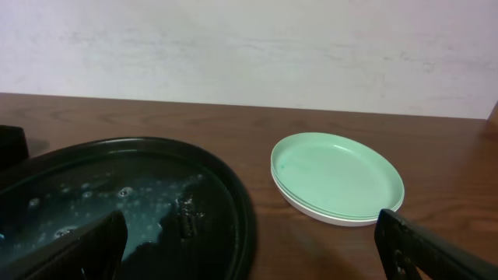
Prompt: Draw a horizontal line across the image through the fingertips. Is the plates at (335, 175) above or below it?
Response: above

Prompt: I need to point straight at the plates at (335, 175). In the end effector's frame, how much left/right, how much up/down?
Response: right 0.133 metres / down 0.138 metres

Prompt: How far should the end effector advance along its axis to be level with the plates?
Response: 0.254 metres

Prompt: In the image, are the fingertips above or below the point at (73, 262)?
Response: above

